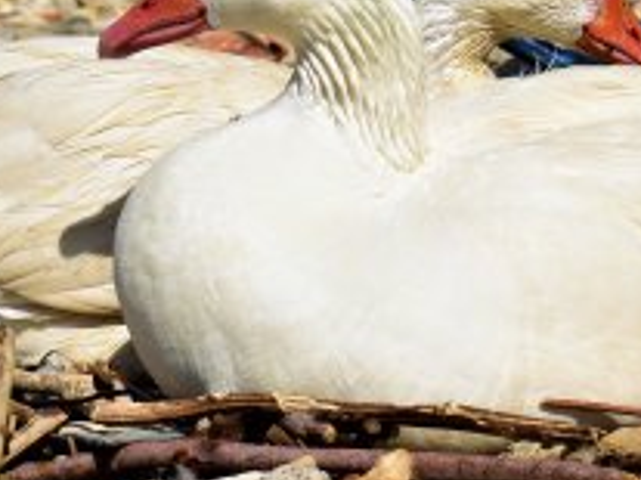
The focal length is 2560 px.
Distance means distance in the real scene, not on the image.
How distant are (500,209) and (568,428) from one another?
42cm

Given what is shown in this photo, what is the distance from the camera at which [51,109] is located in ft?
17.6

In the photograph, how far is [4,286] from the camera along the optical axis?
16.8 feet

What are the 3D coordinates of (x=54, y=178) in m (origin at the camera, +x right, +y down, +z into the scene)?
(-0.54, -0.13, 5.25)

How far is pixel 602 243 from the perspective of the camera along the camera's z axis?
458 cm

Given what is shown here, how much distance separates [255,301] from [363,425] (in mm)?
289

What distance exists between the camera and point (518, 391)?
451cm

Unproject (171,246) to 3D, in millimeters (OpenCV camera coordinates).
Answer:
(-263, 11, 4565)

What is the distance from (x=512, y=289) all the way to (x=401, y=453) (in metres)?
0.39

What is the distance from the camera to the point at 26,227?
5132 millimetres

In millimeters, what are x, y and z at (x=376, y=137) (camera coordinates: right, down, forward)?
(105, -192, 4804)

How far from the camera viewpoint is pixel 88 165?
526 cm

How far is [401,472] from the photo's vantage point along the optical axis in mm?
4251

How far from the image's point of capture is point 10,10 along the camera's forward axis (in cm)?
871

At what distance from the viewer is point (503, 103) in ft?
17.0

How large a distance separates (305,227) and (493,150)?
537 millimetres

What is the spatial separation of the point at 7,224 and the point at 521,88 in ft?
3.54

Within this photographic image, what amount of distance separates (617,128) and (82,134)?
1.13 meters
